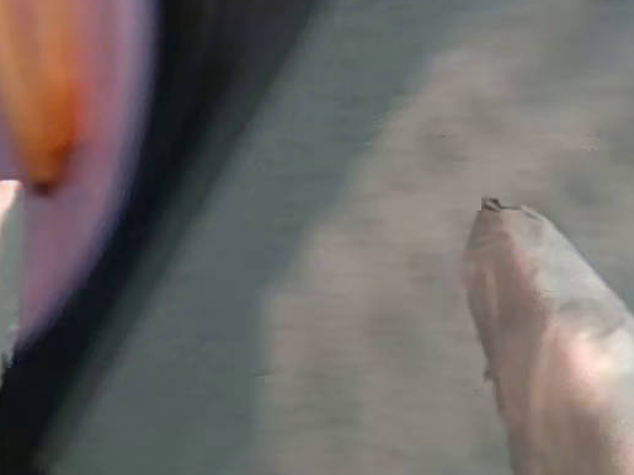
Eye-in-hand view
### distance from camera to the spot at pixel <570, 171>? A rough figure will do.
0.20 m

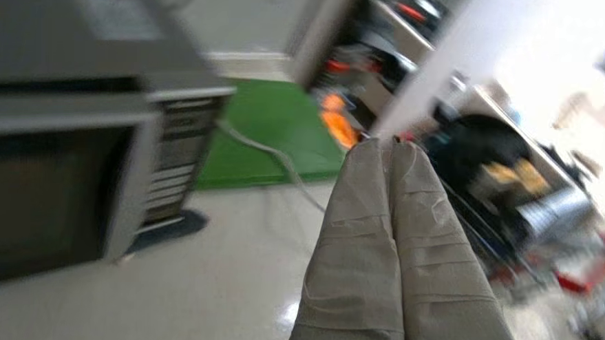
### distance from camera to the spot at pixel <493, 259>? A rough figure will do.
1.24 m

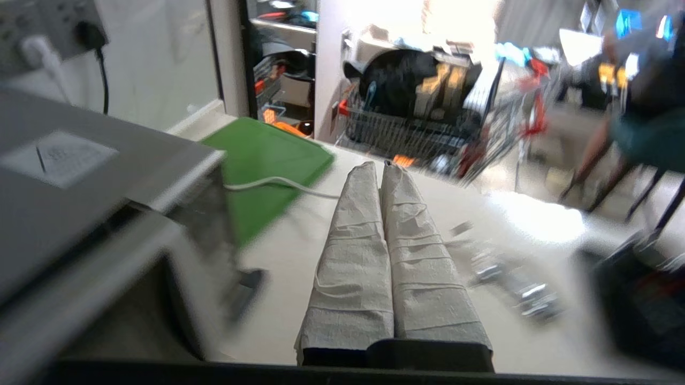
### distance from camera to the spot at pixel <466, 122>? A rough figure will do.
1.14 m

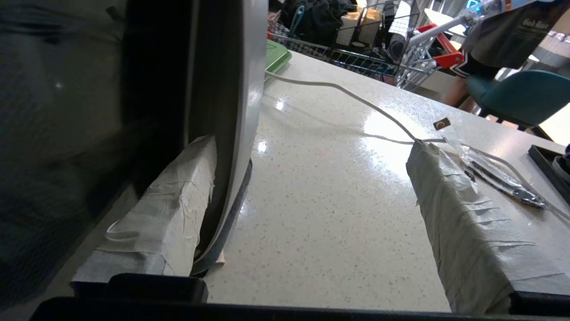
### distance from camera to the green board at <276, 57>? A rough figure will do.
0.57 m

